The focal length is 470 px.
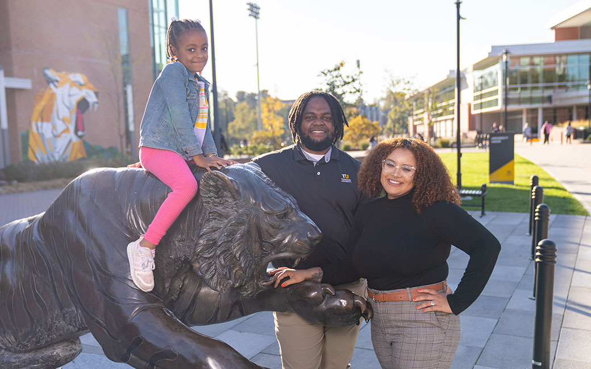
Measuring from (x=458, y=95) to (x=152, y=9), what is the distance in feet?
75.0

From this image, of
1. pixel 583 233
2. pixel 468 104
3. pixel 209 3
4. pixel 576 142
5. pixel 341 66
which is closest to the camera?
pixel 583 233

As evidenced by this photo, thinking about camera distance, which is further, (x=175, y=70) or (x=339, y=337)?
(x=339, y=337)

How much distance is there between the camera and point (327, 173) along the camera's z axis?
8.61ft

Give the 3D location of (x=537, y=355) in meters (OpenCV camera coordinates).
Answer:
(1.77, 1.25, 3.41)

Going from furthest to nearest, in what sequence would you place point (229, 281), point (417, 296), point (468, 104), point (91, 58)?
point (468, 104) > point (91, 58) > point (417, 296) > point (229, 281)

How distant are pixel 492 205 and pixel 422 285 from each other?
387 inches

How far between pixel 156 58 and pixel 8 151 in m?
11.6

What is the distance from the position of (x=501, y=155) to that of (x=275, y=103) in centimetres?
2578

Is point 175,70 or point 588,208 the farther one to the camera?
point 588,208

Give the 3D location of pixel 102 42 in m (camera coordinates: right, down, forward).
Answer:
(-10.52, -7.74, 25.38)

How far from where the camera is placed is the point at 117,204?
1.67 metres

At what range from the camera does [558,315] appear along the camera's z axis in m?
4.60

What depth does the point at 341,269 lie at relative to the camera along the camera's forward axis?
254 centimetres

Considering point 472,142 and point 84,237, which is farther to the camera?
point 472,142

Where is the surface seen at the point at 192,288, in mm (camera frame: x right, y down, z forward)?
(-396, 400, 1791)

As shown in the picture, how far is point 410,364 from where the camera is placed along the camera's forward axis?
224 cm

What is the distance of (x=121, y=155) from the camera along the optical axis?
81.5 feet

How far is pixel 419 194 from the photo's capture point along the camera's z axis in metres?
2.29

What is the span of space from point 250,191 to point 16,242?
1070mm

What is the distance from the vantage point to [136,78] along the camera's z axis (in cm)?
2742

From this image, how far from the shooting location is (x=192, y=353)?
149 centimetres

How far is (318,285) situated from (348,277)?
70 cm
